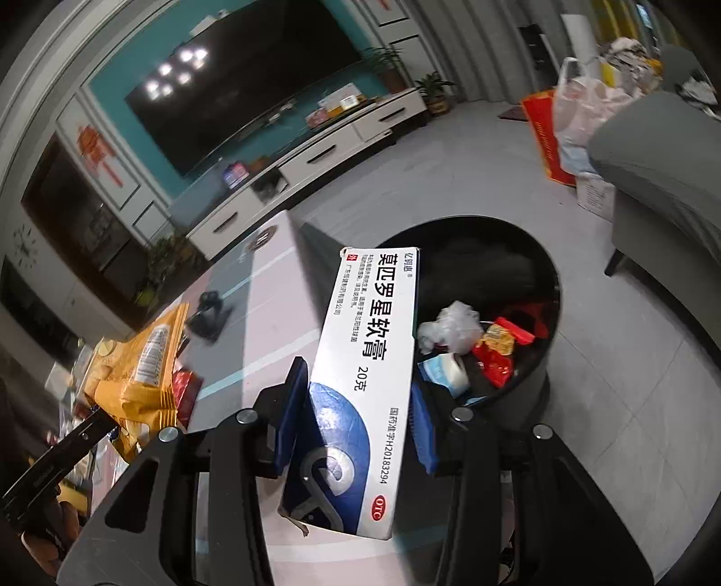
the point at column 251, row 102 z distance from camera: 159.6 cm
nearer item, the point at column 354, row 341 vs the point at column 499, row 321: the point at column 354, row 341
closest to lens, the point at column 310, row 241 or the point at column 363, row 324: the point at column 363, row 324
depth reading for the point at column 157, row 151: 155.7 cm
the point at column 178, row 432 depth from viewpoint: 6.4 cm
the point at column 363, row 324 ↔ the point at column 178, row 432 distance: 8.4 cm
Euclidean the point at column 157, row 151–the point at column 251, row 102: 85.2 cm
